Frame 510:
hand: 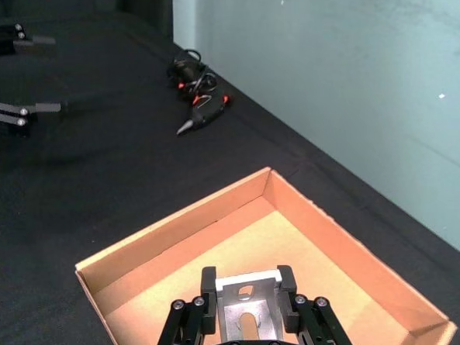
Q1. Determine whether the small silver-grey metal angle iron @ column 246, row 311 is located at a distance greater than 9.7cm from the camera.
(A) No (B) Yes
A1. B

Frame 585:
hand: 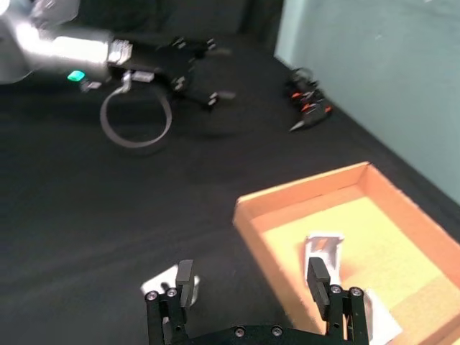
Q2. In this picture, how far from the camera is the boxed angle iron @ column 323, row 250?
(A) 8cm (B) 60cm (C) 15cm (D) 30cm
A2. D

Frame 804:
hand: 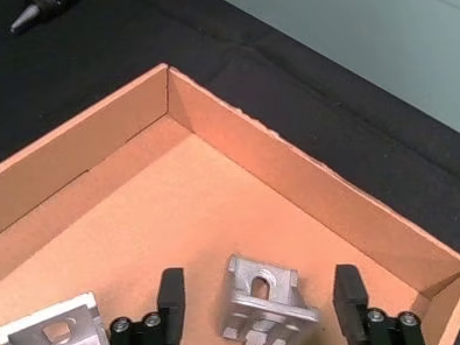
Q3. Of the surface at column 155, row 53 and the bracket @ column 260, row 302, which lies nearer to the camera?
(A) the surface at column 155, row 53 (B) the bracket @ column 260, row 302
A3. B

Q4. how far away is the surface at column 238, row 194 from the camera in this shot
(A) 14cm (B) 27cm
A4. B

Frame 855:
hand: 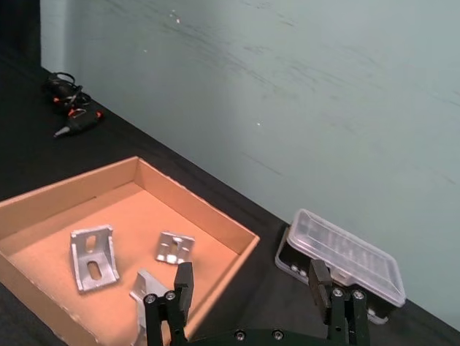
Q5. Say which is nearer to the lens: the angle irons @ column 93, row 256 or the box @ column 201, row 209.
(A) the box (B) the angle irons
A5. B

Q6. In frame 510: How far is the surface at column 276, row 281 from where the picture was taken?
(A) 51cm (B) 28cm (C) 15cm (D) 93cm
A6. C

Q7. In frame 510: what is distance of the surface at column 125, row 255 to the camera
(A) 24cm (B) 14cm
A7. A

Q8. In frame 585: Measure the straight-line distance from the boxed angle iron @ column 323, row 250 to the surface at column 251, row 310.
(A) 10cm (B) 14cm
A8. A

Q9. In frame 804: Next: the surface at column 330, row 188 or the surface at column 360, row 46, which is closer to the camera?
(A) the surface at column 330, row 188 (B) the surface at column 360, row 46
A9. A

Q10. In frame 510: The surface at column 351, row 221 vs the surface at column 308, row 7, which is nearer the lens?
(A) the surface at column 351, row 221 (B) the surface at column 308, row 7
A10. A

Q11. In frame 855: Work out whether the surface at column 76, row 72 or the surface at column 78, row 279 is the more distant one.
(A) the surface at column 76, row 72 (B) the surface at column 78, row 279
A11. A

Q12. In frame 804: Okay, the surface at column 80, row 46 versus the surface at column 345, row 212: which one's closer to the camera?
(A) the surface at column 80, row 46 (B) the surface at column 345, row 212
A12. B

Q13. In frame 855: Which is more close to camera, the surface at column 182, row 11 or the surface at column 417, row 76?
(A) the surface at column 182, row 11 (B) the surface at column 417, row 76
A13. B

